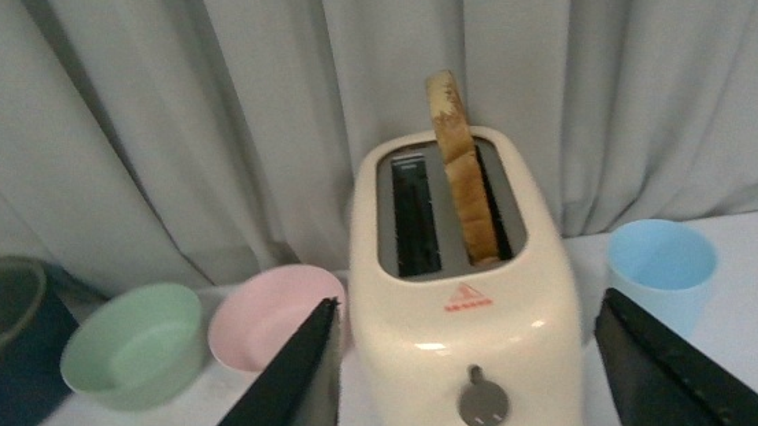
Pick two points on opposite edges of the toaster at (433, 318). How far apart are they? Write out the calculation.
Actual size ≈ 12.1 cm
Opposite edges: (351, 326), (579, 306)
Size in pixels = sqrt((579 - 351)^2 + (326 - 306)^2) = 229 px
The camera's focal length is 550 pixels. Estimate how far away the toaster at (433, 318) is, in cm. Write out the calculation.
Distance from the camera = focal length * actual size / size in pixels = 550 * 12.1 / 229 = 29.1 cm
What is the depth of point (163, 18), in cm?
35.1
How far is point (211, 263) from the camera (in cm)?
52.0
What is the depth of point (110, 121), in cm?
42.4
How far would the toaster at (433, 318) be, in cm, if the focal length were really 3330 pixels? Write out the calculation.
Distance from the camera = focal length * actual size / size in pixels = 3330 * 12.1 / 229 = 176.0 cm
